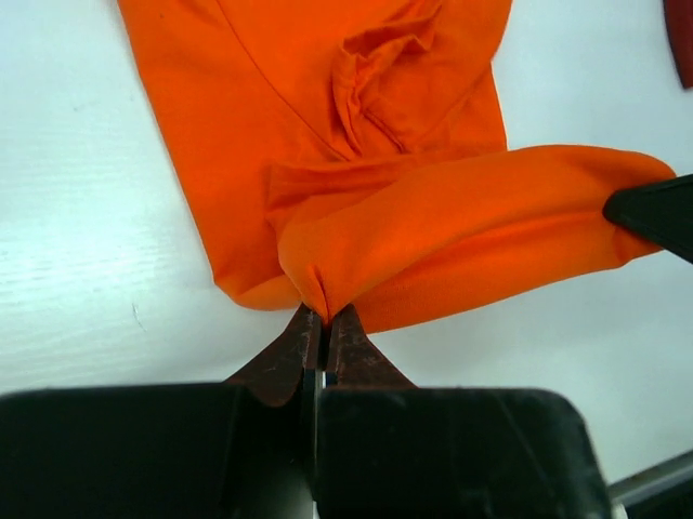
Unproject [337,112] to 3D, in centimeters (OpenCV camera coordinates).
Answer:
(-0.8, -9.7, 26.7)

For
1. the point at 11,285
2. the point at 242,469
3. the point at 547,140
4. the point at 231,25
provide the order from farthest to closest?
the point at 547,140, the point at 231,25, the point at 11,285, the point at 242,469

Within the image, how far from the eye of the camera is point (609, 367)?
340mm

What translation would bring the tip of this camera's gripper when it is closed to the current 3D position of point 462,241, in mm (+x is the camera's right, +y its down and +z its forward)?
(49, -25, 13)

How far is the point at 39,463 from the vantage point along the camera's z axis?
0.102ft

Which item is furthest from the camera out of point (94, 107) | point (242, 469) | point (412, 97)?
point (412, 97)

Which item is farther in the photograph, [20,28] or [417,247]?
[20,28]

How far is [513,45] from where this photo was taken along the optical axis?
336 mm

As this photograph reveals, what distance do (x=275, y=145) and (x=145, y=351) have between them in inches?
5.44

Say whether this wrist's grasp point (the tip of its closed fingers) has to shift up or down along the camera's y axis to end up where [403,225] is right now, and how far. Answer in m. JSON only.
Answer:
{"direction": "up", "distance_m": 0.030}

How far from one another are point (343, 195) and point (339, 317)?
14.4cm

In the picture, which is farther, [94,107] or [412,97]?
[412,97]

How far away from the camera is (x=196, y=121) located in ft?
0.794

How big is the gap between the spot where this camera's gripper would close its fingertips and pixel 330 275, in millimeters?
22

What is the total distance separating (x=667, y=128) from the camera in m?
0.394

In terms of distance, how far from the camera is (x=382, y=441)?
0.032 m

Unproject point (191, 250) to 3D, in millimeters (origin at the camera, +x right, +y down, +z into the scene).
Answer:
(-89, -9, 236)

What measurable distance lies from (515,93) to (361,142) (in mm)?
149

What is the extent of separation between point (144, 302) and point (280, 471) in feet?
0.633

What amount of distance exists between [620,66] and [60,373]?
1.593 feet

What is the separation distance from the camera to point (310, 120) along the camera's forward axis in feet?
0.855

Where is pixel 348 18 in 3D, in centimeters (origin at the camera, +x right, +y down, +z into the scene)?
(-0.1, -16.5, 28.1)

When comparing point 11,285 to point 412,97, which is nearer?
point 11,285

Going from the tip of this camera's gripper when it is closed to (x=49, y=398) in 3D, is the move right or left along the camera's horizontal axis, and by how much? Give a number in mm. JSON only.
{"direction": "left", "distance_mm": 19}

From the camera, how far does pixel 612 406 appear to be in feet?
1.107

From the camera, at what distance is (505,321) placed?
1.009ft

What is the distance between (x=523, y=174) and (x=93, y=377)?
0.228 meters
